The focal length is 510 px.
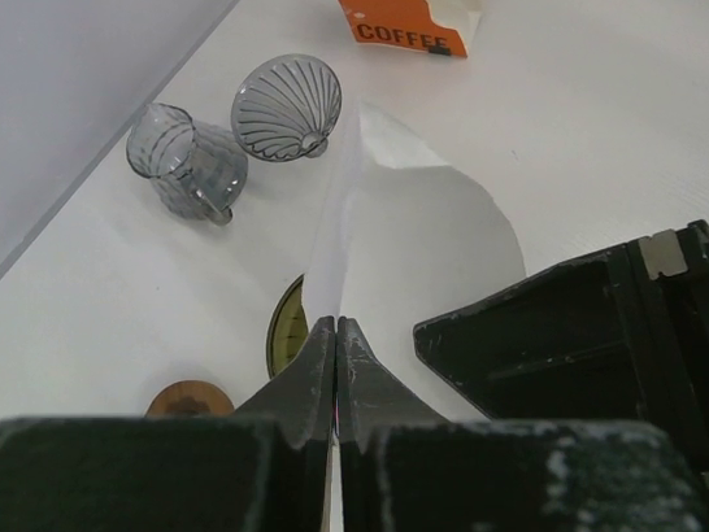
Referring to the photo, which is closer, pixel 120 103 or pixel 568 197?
pixel 568 197

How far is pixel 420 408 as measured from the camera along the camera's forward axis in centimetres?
8.5

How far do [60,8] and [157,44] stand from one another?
0.121 m

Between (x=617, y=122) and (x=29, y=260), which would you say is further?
(x=29, y=260)

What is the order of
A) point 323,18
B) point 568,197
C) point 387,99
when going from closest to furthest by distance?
point 568,197, point 387,99, point 323,18

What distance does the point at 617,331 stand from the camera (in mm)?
133

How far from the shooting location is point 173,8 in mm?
577

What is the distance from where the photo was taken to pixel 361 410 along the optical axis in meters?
0.080

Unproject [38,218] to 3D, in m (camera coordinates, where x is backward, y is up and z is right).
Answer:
(-0.625, 0.060, -0.398)

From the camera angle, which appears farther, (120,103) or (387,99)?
(120,103)

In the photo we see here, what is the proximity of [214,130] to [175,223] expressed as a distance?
0.119 meters

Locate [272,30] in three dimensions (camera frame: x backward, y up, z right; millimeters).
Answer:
(-596, 279, -98)

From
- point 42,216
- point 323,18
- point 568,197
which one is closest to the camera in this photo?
point 568,197

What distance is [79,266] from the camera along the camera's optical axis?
0.588 meters

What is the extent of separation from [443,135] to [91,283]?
0.428 m

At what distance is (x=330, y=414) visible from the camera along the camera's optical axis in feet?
0.270

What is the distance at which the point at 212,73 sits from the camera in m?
0.604

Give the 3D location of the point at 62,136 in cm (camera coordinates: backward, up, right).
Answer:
(-58.2, 15.1, -34.2)

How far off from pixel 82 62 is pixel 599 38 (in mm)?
537

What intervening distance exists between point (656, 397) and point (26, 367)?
0.649 m

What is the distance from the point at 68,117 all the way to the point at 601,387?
2.034ft

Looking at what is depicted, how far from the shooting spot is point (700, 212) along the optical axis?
1.453 ft

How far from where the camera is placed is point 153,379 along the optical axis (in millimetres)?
532
